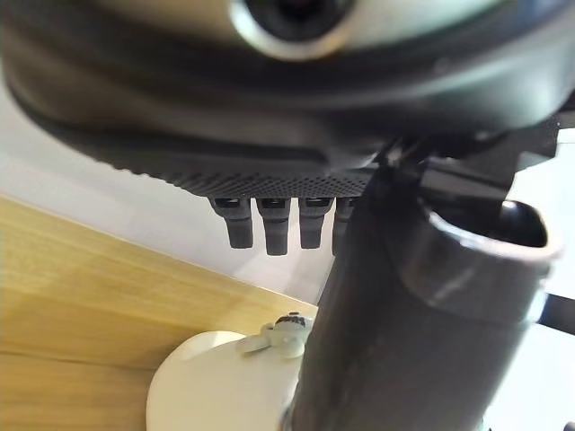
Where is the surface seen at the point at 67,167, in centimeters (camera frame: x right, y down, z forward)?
(-10.5, -2.7, 12.5)

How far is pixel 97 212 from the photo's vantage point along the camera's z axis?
135 millimetres

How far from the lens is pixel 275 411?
0.11 m

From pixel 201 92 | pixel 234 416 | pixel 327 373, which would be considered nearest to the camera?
pixel 201 92

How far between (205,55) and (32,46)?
2.7cm

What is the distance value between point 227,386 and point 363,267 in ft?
0.35

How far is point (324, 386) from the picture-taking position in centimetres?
7.1

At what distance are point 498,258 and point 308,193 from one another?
5.5cm

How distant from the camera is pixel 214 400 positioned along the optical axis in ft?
0.40

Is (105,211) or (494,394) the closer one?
(494,394)

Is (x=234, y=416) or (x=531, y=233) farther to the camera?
(x=234, y=416)

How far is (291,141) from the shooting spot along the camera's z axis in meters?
0.05

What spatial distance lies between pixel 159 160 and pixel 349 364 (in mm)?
64

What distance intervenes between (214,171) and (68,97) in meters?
0.03

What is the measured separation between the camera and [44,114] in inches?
1.97

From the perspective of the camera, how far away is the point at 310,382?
0.255ft

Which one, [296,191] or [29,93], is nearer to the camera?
[29,93]

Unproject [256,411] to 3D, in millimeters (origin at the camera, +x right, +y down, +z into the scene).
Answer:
(-17, 75, 111)

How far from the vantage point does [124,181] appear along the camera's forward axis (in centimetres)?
14.1

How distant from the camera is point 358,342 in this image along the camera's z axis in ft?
0.20

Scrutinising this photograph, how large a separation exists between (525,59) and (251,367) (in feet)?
0.48

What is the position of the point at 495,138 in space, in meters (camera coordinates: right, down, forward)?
(0.034, -0.015, 0.048)

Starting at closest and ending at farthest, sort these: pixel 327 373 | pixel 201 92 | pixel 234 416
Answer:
pixel 201 92, pixel 327 373, pixel 234 416
